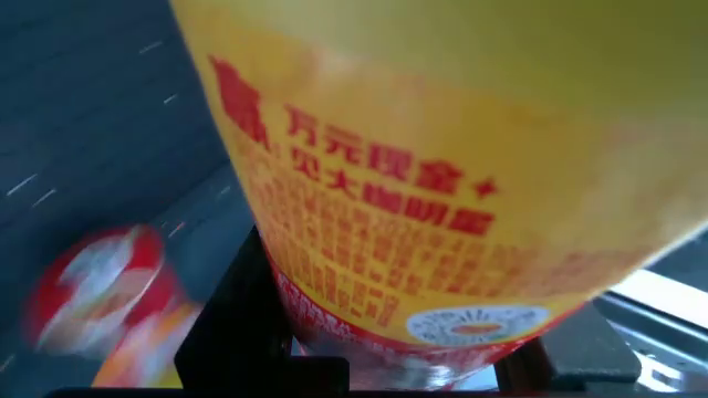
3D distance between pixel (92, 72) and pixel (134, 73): 1.3 inches.
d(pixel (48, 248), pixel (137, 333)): 5.6 inches.
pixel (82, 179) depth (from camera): 12.8 inches.
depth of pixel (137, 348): 10.1 inches.
